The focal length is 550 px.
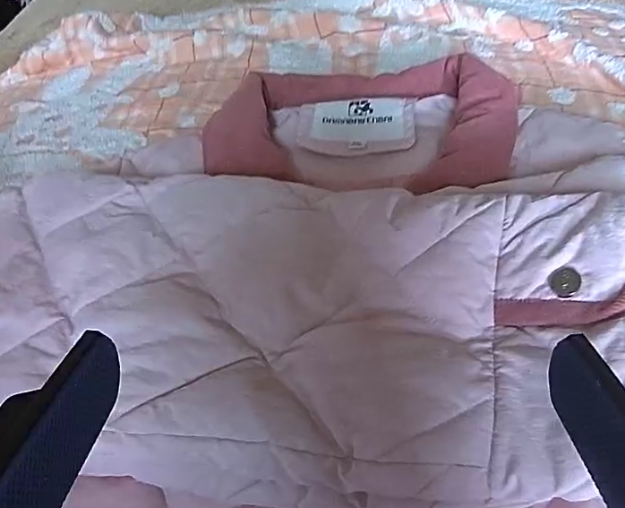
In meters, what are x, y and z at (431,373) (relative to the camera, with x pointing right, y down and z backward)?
(0.048, 0.050, -0.221)

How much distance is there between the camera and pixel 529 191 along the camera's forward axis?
297 millimetres

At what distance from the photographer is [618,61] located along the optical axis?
1.341 feet

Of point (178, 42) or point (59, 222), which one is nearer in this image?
point (59, 222)

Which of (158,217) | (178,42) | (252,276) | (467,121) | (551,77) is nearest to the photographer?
(252,276)

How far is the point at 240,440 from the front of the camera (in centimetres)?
21.4

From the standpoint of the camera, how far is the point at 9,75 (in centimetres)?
63.6

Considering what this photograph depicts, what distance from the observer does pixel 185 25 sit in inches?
24.12

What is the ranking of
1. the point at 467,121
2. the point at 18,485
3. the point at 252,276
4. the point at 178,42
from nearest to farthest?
the point at 18,485, the point at 252,276, the point at 467,121, the point at 178,42

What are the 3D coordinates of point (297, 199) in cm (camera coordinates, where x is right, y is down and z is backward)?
(-0.8, -2.9, -28.9)

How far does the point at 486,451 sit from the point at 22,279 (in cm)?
26.2

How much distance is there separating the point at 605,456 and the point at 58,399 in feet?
0.314

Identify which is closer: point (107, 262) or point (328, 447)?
point (328, 447)

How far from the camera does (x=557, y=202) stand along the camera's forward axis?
25.2 centimetres

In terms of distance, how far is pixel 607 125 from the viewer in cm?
34.3

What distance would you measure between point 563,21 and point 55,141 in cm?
54.7

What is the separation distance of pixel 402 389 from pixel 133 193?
0.198m

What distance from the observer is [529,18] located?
1.549ft

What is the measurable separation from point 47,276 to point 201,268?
9.7 cm

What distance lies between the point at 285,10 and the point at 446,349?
1.561 feet

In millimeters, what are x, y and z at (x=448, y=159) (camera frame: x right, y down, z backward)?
(88, -61, -345)

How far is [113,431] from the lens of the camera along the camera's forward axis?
8.74 inches

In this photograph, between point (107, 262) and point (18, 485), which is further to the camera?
point (107, 262)
